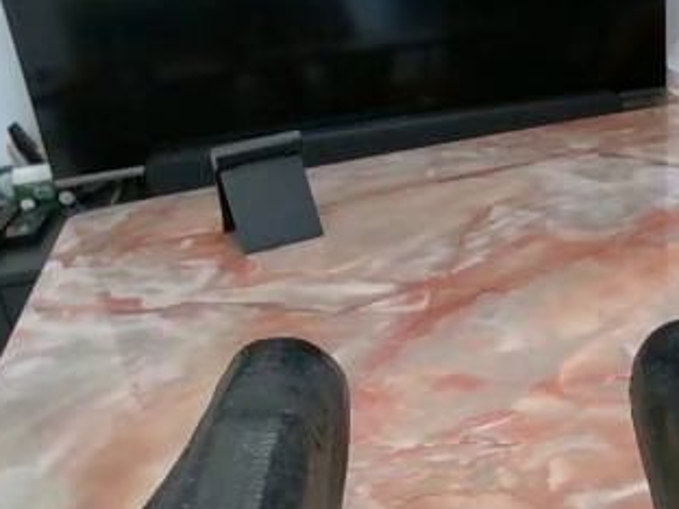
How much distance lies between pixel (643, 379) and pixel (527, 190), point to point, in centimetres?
63.8
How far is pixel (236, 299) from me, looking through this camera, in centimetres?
60.2
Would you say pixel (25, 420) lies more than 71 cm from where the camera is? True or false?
False
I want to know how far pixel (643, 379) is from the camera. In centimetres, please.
10.4
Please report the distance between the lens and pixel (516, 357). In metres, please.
0.448
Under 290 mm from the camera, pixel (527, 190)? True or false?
False
